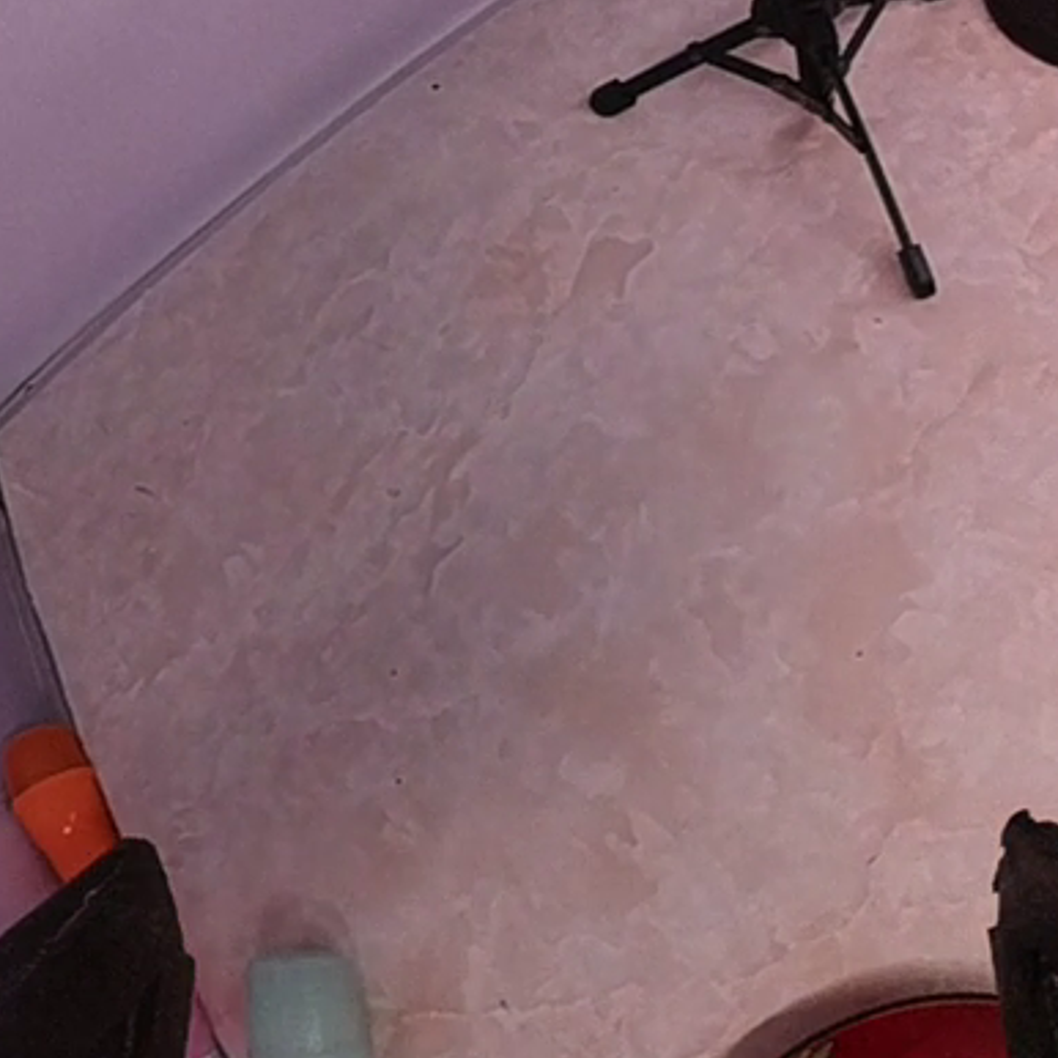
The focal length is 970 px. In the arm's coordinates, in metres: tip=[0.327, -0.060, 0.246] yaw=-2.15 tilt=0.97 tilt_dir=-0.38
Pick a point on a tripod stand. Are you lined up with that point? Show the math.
Tripod stand: pixel (801, 4)
Spot straight below the gripper: (790, 878)
Error right in the image ≈ 0.052 m
Error up in the image ≈ 0.311 m
Image right, in the arm's axes = (cos(yaw), sin(yaw)) = (cos(-2.15), sin(-2.15)) = (-0.547, -0.837)
Image up, in the arm's axes = (-sin(yaw), cos(yaw)) = (0.837, -0.547)
Move = error right · image right + error up · image up = 0.052 · (-0.547, -0.837) + 0.311 · (0.837, -0.547) = (0.232, -0.214) m
New position = tip + move = (0.327, -0.060) + (0.232, -0.214) = (0.559, -0.274) m
Length of the move = √(0.232² + (-0.214)²) = 0.316 m
Lined up (within 0.02 m)? 0.316 ≥ 0.02, so no
